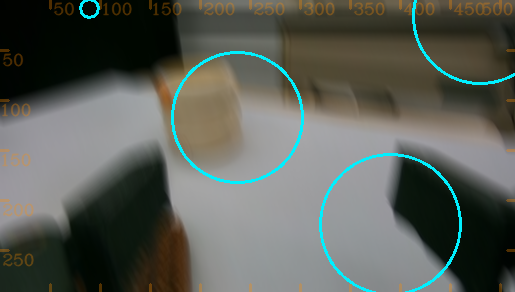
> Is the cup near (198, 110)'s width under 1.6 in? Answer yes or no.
No
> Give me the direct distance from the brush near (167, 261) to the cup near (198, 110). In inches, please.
Around 6.9 in.
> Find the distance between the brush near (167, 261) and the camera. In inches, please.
About 7.3 in.
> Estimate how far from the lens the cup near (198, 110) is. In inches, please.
12.2 in or so.
